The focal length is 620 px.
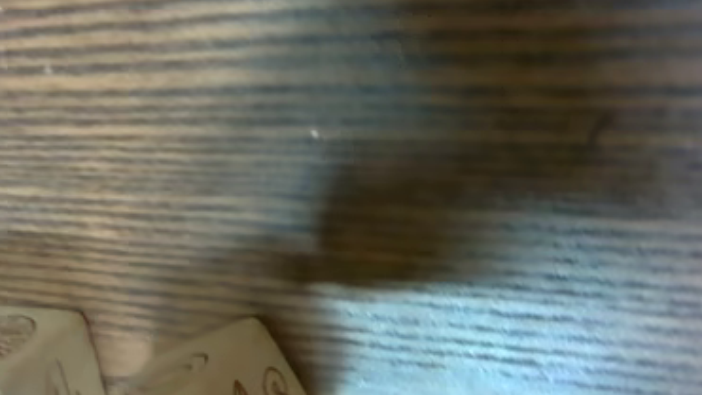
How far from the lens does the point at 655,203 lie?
9.9 centimetres

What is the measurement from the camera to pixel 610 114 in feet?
0.315

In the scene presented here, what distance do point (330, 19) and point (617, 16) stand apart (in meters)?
0.040

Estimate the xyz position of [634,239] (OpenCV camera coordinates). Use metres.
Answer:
(0.042, 0.007, 0.102)

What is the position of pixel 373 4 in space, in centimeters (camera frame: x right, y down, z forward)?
(0.3, -2.9, 9.7)

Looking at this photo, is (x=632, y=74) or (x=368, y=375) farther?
(x=368, y=375)

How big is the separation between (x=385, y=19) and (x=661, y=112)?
1.61 inches

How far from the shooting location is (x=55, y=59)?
110 mm

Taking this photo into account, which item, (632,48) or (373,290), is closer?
(632,48)

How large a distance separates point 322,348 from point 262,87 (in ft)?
0.170

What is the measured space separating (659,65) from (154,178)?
0.083 m

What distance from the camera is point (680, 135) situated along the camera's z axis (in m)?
0.095

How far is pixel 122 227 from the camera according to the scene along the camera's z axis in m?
0.120

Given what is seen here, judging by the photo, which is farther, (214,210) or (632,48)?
(214,210)

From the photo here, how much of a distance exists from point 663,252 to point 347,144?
1.99 inches

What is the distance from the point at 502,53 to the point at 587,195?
0.083 ft

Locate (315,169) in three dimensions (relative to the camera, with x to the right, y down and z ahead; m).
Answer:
(-0.007, -0.005, 0.107)

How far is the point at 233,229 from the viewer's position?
11.5 centimetres

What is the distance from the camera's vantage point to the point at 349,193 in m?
0.108

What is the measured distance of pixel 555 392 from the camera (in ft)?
0.371

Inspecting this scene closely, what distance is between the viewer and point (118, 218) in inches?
4.70
